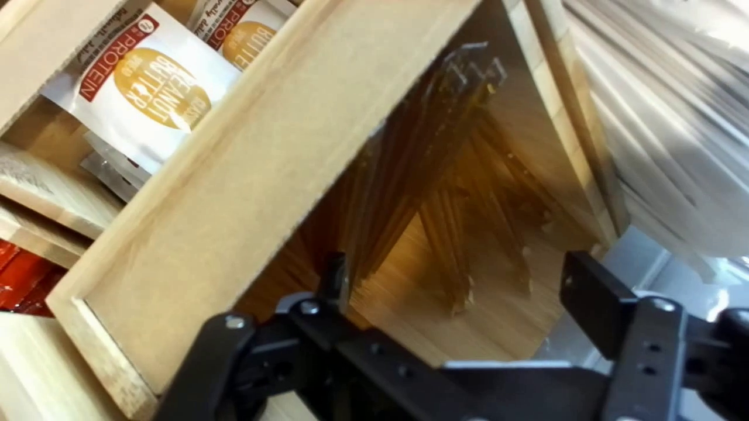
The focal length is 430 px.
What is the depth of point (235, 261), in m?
0.119
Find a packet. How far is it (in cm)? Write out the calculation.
Pixel: (147, 79)
Edge pixels: (97, 135), (186, 29)
Apparent span = sqrt((186 - 97)^2 + (135 - 29)^2) = 138 px
Real span ≈ 6.8 cm
Depth = focal length * real span / apparent span = 430 * 6.8 / 138 = 21.2 cm
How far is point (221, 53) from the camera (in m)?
0.227
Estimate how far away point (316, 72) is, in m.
0.133
